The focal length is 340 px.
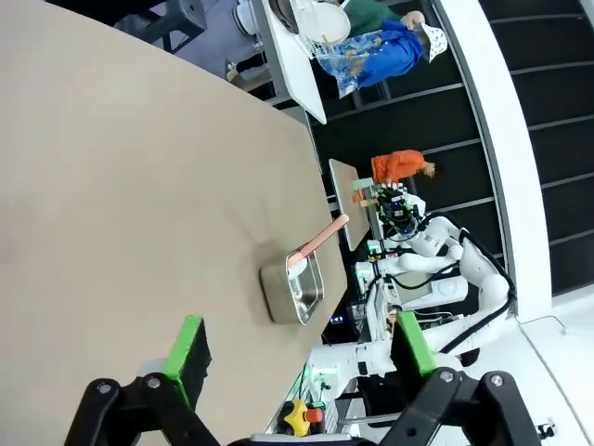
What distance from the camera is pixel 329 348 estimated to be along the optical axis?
1.08m

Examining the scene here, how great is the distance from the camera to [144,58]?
38.3cm

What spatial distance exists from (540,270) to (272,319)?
14.644 ft

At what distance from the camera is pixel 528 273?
3.66 metres

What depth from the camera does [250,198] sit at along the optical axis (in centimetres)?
60.5

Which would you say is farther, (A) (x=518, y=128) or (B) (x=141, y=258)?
(A) (x=518, y=128)

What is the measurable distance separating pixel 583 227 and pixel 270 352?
474.4 centimetres

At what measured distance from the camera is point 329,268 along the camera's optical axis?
100.7 centimetres

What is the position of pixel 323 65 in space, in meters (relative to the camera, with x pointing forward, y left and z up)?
(2.044, -0.180, 1.069)

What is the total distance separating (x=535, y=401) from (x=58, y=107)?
3.65 metres

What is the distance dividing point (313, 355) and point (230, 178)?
738 mm

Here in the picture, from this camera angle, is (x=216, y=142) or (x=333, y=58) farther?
(x=333, y=58)

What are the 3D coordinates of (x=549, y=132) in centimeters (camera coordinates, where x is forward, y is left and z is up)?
(330.2, -322.6, 121.2)

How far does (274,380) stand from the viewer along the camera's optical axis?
0.53m

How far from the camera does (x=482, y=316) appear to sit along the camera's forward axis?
2.935 ft

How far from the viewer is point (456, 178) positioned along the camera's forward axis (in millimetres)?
4071

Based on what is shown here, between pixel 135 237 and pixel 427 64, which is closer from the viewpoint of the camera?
pixel 135 237
